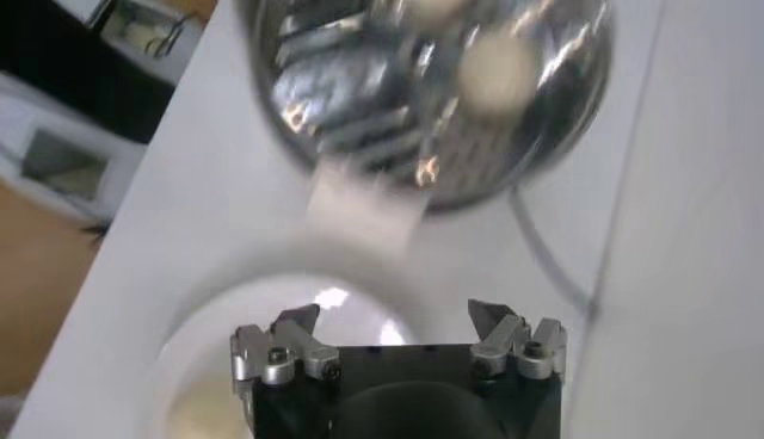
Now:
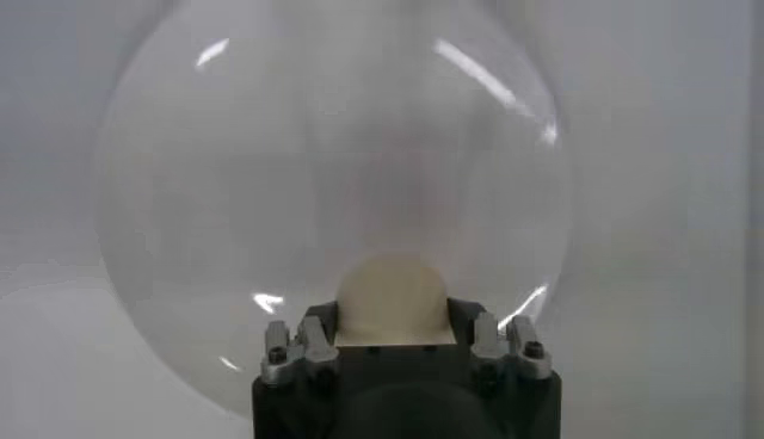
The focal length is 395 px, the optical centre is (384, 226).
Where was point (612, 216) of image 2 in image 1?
out of view
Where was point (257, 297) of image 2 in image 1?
out of view
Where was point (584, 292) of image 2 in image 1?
out of view
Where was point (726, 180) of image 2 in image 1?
out of view
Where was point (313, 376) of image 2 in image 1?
on the gripper
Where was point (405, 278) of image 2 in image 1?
out of view
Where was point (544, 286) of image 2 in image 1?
out of view
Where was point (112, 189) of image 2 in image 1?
[155, 381]
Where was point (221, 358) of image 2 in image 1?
out of view
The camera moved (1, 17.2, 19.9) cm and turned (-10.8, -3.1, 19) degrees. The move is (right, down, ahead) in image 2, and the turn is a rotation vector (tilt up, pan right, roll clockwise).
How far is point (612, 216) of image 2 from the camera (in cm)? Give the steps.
In image 1: out of view, so can't triangulate
Depth by eye: about 30.5 cm
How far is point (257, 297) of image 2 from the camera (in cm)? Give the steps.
In image 1: out of view, so can't triangulate
Depth by eye: about 27.6 cm
